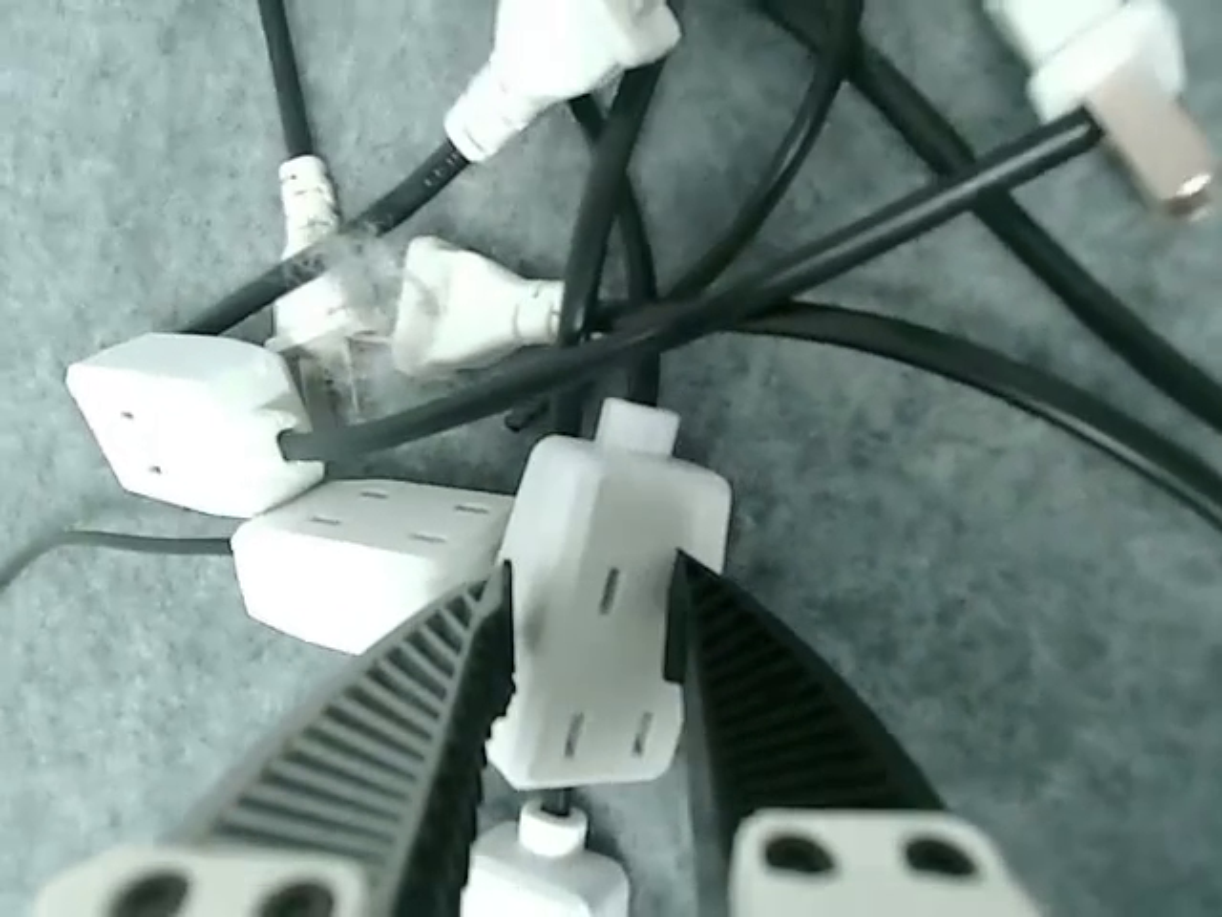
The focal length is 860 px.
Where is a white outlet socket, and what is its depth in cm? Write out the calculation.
Pixel: (594, 612)
Opposite edges: (555, 787), (649, 409)
Size in pixels = √((649 − 555)² + (787 − 409)²) = 390 px
Real size ≈ 5.5 cm
Distance = focal length × real size ÷ size in pixels = 860 × 5.5 ÷ 390 = 12.1 cm
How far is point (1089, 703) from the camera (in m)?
0.115
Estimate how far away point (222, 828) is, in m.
0.079
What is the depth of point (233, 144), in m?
0.182
